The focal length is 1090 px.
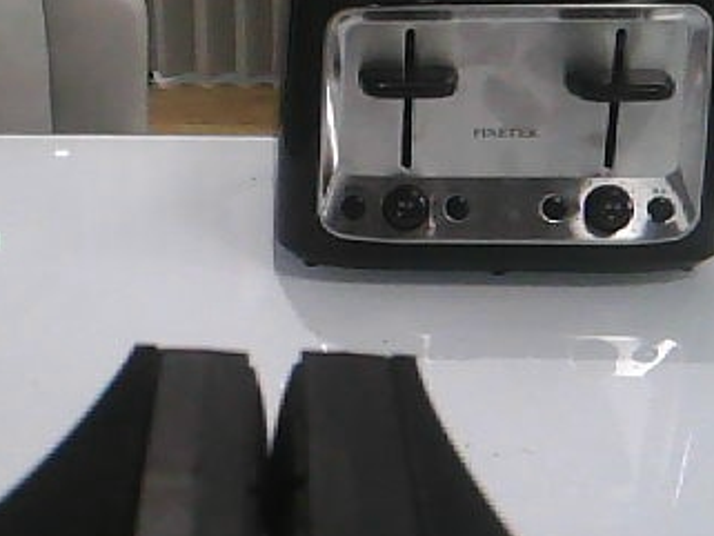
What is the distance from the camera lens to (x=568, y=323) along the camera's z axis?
602 millimetres

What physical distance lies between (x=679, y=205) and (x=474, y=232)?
0.377ft

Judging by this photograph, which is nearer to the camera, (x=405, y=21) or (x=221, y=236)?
(x=405, y=21)

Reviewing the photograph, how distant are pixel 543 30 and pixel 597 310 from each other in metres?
0.157

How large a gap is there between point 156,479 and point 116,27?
1530 millimetres

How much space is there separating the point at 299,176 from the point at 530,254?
0.140m

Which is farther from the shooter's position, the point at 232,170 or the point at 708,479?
the point at 232,170

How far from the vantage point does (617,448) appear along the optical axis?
49.1 cm

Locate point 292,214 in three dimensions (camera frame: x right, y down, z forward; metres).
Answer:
(-0.038, -0.031, 0.643)

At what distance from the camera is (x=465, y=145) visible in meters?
0.623

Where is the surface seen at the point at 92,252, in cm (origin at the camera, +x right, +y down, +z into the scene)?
(-16.7, -1.0, 68.1)

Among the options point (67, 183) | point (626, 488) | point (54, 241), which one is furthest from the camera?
point (67, 183)

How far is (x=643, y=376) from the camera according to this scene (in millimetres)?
550

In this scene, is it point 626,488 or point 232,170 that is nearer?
point 626,488

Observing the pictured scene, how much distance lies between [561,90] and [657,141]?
0.061m

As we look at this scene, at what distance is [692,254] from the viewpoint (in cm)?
64.3

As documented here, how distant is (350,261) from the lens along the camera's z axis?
64.3cm

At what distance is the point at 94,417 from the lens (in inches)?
3.92

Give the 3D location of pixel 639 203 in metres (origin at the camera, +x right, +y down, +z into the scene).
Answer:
(0.159, -0.037, 0.631)

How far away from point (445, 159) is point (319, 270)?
0.104 meters

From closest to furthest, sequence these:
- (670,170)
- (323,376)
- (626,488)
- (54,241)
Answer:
(323,376), (626,488), (670,170), (54,241)

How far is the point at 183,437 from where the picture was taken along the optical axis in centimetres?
9.8

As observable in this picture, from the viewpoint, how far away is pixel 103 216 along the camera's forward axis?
742mm
